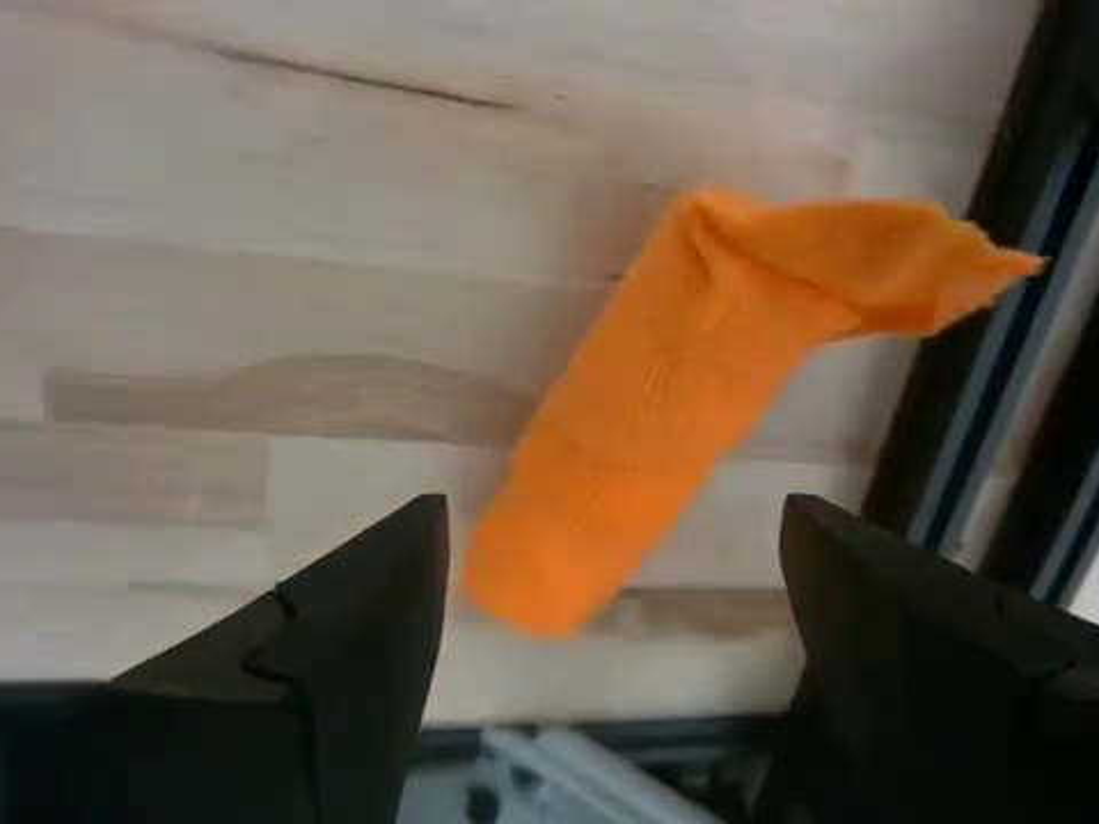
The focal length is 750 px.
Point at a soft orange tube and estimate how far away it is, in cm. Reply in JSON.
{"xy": [697, 378], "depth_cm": 17.6}
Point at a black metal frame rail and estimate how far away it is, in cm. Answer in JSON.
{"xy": [1086, 408], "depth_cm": 23.3}
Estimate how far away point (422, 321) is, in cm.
18.1
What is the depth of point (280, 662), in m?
0.06
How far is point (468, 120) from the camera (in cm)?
16.4
